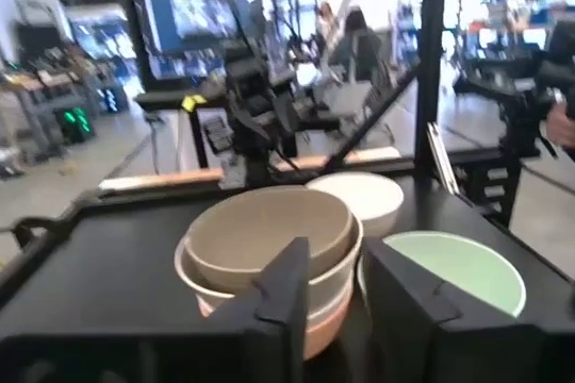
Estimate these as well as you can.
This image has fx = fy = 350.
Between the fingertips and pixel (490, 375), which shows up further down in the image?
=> Pixel (490, 375)
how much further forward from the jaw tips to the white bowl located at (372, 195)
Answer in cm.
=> 41
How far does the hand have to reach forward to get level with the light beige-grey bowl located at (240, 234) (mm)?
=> 237
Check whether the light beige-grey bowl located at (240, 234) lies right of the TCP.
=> No
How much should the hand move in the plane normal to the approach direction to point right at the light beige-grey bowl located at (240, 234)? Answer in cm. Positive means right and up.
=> [-8, -11]
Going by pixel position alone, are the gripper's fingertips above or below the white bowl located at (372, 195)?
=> Below
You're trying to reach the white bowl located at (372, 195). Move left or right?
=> right
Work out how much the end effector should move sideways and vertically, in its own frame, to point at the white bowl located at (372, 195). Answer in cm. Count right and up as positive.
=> [9, -13]
